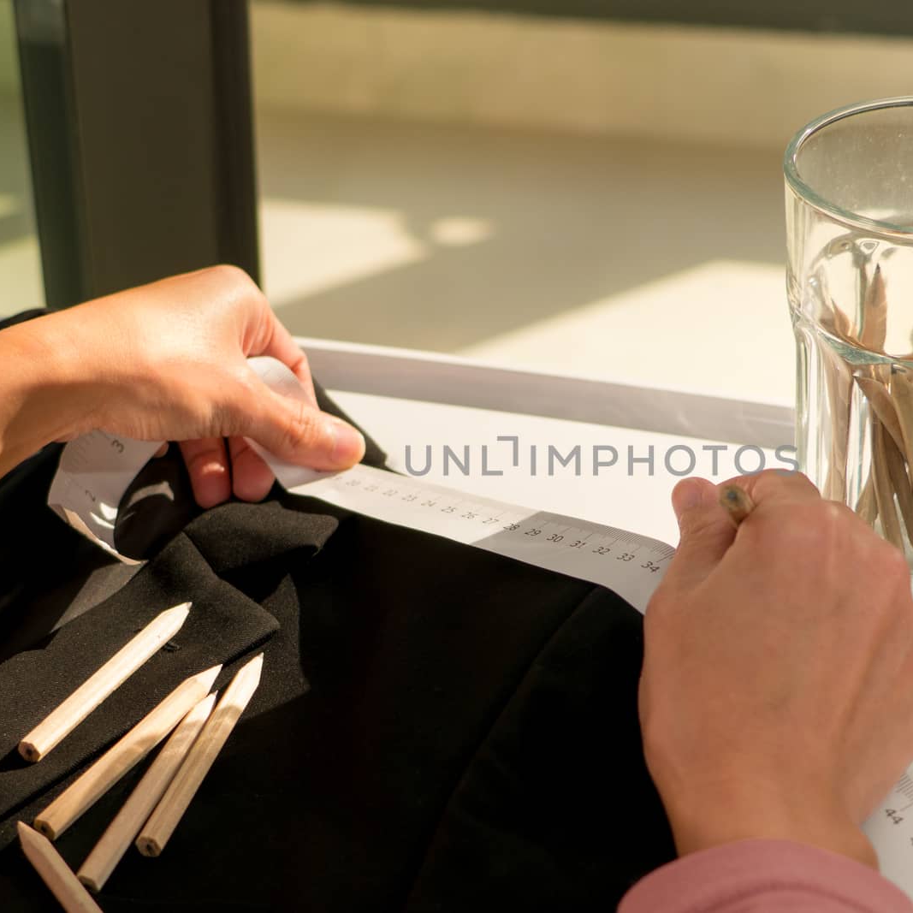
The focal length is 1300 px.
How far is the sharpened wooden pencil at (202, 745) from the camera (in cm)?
46.1
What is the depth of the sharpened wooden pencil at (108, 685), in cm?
49.1
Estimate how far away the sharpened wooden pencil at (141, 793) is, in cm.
44.4
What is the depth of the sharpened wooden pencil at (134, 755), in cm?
46.5
